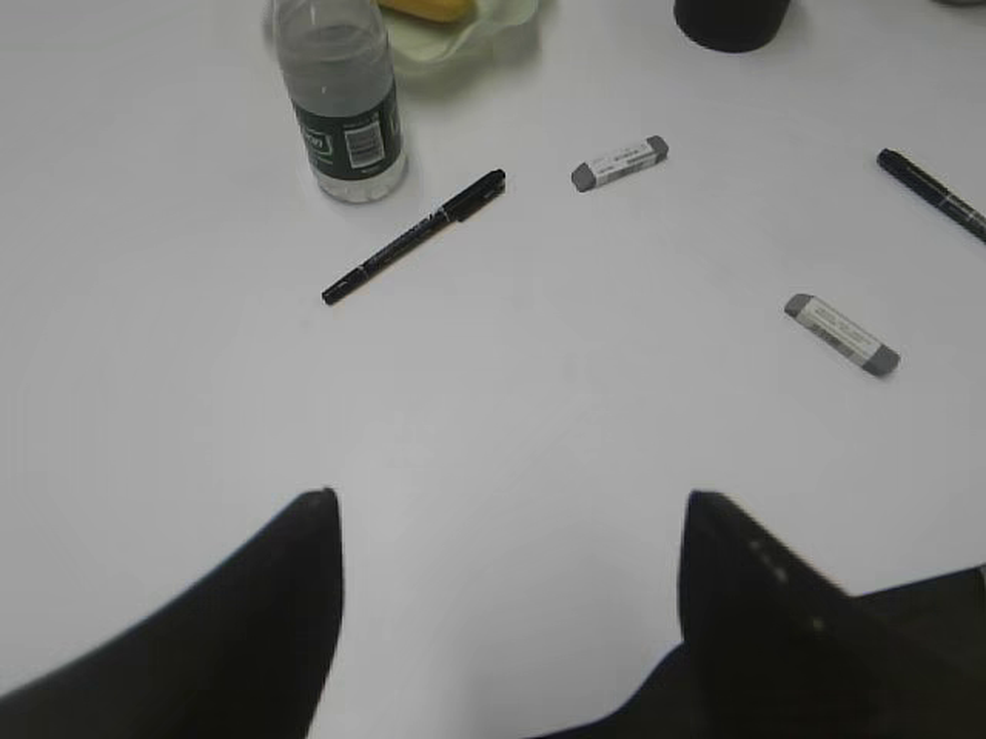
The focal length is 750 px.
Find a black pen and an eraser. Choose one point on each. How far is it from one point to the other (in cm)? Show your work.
Black pen: at (487, 185), depth: about 47.7 cm
Eraser: at (857, 345), depth: about 43.0 cm
Offset in the image plane: about 23.2 cm
Depth offset = 47.7 - 43.0 = 4.7 cm
Distance = sqrt(offset in the image plane^2 + depth offset^2) = sqrt(23.2^2 + 4.7^2) = 23.7 cm
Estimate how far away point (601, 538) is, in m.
0.389
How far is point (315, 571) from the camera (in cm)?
10.4
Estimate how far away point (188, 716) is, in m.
0.066
